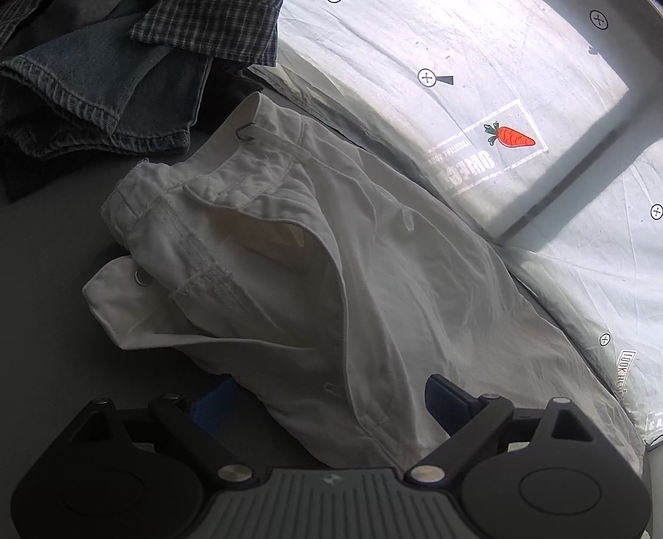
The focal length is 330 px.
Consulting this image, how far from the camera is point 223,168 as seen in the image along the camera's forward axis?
0.173 metres

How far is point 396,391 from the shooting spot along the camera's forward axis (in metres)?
0.140

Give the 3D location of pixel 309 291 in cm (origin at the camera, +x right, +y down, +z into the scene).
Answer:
(-1.0, 1.0, 14.5)

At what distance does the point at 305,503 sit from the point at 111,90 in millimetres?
272

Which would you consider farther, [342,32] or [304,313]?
[342,32]

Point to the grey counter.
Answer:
[34, 333]

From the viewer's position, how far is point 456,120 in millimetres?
401

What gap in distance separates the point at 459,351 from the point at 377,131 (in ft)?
1.126

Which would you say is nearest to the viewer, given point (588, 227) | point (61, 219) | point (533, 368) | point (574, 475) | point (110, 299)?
point (574, 475)

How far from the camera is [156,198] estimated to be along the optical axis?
0.483 feet

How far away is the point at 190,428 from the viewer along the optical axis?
0.073 m

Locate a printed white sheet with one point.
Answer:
[484,49]

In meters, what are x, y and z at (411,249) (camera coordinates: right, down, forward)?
(0.063, -0.017, 0.252)

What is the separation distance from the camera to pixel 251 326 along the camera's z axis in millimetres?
137

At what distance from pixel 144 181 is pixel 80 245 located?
0.220 ft

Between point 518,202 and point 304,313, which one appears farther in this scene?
point 518,202

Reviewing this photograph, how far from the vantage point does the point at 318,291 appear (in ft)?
0.473

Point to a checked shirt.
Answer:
(213,23)

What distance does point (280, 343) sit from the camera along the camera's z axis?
0.458ft

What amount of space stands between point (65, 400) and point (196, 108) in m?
0.247
